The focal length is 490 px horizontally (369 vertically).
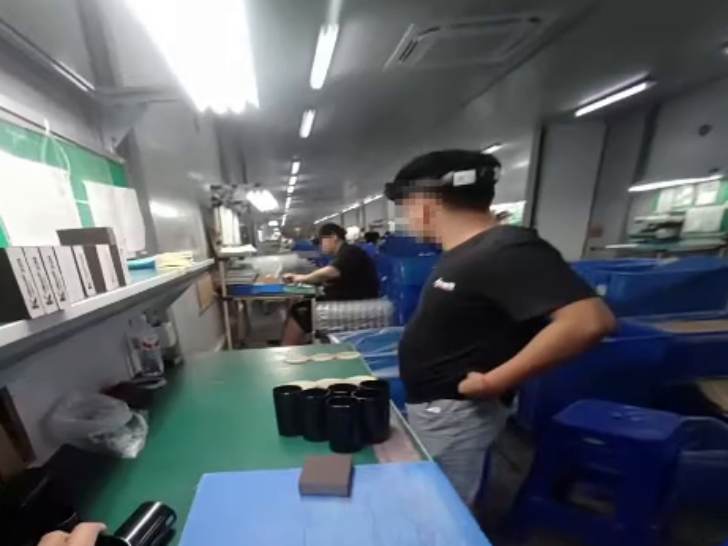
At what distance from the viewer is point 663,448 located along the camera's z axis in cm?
161.2

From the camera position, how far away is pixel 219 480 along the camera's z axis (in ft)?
2.08

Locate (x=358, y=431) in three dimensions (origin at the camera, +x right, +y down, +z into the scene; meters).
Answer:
(-0.002, 0.333, 0.750)

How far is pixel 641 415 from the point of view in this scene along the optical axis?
1.66 meters

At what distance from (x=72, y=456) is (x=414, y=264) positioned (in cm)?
495.8

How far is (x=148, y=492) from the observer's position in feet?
1.92

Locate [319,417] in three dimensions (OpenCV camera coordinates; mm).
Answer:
(-69, 318, 793)

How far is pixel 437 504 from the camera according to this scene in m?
0.59

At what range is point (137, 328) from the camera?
126.6 cm

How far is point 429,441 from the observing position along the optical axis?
1.23 m

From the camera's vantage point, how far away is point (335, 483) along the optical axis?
0.61 m

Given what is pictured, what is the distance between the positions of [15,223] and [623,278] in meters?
3.00

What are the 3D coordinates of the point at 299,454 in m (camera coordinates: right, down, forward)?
(-0.101, 0.398, 0.758)

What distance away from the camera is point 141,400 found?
39.41 inches
